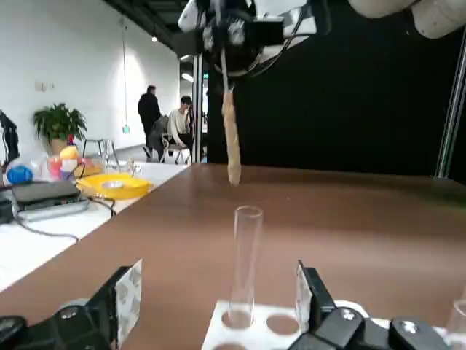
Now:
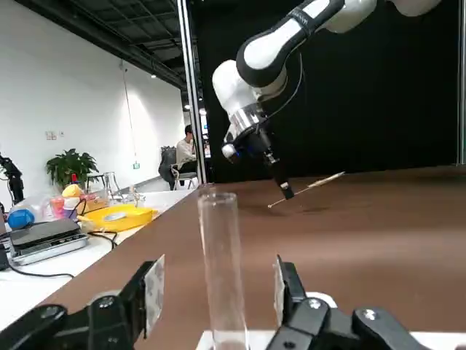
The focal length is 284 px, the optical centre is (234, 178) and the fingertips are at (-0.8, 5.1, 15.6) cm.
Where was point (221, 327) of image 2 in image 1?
[237, 300]
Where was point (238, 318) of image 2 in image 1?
[249, 294]
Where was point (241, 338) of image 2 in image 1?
[248, 309]
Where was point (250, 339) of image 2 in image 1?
[254, 311]
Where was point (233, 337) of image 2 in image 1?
[242, 307]
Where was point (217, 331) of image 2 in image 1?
[232, 301]
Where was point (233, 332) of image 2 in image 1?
[244, 303]
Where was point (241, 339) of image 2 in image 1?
[248, 309]
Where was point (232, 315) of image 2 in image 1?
[245, 291]
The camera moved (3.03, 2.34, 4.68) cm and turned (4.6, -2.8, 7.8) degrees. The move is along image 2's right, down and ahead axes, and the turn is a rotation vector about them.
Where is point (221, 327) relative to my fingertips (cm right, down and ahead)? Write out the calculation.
Match in image 1: (237, 300)
Lens distortion: small
Corrected for the turn = (237, 300) rotated by (-4.6, 2.8, -7.8) degrees = (270, 326)
Parallax in x = 270 - 221 = 49 px
Pixels from centre = 270 - 234 = 36 px
Depth = (focal length * move right - pixels from centre * move ahead) / parallax = (284 * 3.03 - 36 * 4.68) / 49 = (860.52 - 168.48) / 49 = 692.04 / 49 = 14.1 cm
Right of the camera = (x - centre x) * depth / focal length = (221 - 234) * 14.1 / 284 = -0.6 cm
Down from the camera = (y - centre y) * depth / focal length = (327 - 178) * 14.1 / 284 = 7.4 cm
From the fingertips = (right, down, depth) - fingertips = (-0.6, 7.4, 14.1) - (-0.8, 5.1, 15.6) = (0.2, 2.3, -1.5) cm
Between the fingers? no
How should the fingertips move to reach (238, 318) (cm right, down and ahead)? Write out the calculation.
Match in image 1: (249, 294)
Lens distortion: small
Corrected for the turn = (249, 294) rotated by (-4.6, 2.8, -7.8) degrees = (282, 318)
Parallax in x = 282 - 238 = 44 px
Pixels from centre = 282 - 234 = 48 px
Depth = (focal length * move right - pixels from centre * move ahead) / parallax = (284 * 3.03 - 48 * 4.68) / 44 = (860.52 - 224.64) / 44 = 635.88 / 44 = 14.5 cm
Right of the camera = (x - centre x) * depth / focal length = (238 - 234) * 14.5 / 284 = 0.2 cm
Down from the camera = (y - centre y) * depth / focal length = (318 - 178) * 14.5 / 284 = 7.1 cm
From the fingertips = (right, down, depth) - fingertips = (0.2, 7.1, 14.5) - (-0.8, 5.1, 15.6) = (1.0, 2.0, -1.1) cm
Between the fingers? no
